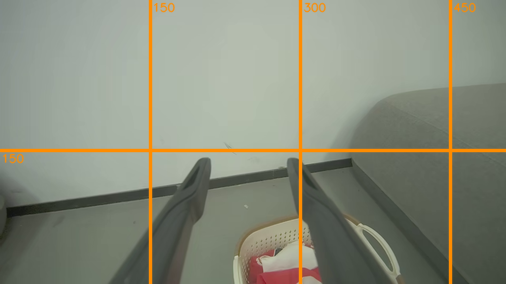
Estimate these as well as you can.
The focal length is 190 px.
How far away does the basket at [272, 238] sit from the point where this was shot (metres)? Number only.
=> 0.431
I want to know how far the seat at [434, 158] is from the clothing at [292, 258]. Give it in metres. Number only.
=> 0.364
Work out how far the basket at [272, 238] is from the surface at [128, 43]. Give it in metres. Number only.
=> 0.546
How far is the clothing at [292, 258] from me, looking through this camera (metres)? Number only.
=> 0.399
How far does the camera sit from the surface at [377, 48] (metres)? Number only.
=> 0.521
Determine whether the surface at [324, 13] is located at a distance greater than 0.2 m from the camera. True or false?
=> True.
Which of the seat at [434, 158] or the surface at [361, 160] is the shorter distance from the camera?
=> seat at [434, 158]
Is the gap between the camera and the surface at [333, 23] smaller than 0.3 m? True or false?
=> False.
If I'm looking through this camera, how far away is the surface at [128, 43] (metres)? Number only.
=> 0.421
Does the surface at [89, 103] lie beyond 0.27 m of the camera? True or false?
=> True.
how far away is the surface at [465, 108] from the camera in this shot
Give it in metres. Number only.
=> 0.406
